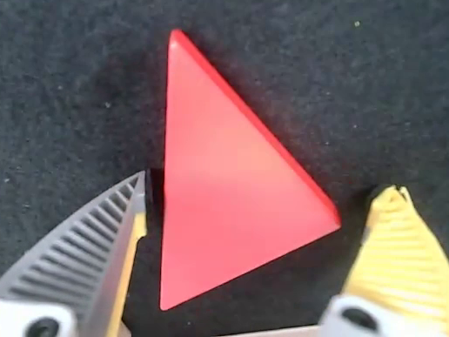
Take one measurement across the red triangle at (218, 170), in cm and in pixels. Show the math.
Real span: about 3.8 cm
Endpoints: (165, 169), (307, 174)
Span in pixels = sqrt((307 - 165)^2 + (174 - 169)^2) = 142 px
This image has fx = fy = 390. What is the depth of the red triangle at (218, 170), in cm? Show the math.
Depth = focal length * real span / span in pixels = 390 * 3.8 / 142 = 10.4 cm
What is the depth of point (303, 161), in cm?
10.4
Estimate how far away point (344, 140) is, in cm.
9.9
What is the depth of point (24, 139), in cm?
11.2
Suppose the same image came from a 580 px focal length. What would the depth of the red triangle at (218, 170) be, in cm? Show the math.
Depth = focal length * real span / span in pixels = 580 * 3.8 / 142 = 15.5 cm
